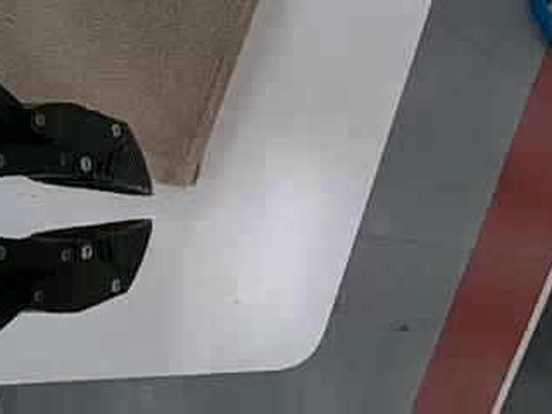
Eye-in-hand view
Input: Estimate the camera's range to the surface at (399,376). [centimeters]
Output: 183.0 centimeters
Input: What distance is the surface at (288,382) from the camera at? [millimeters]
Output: 1488 millimeters
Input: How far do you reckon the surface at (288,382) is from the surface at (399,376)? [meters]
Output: 0.666 meters
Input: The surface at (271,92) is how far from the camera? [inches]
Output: 11.3 inches
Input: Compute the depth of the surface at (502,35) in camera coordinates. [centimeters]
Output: 152.5 centimeters
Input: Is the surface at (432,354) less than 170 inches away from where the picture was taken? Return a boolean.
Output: true
